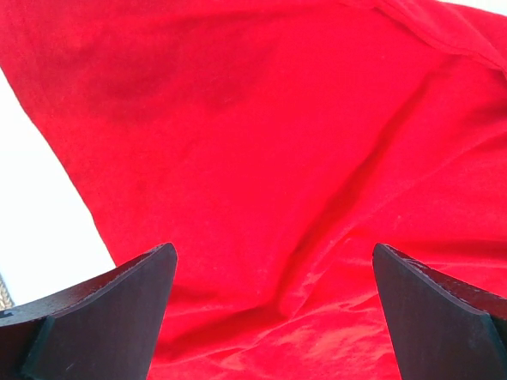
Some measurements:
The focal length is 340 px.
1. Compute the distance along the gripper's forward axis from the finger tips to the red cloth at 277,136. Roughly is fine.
About 10 centimeters.
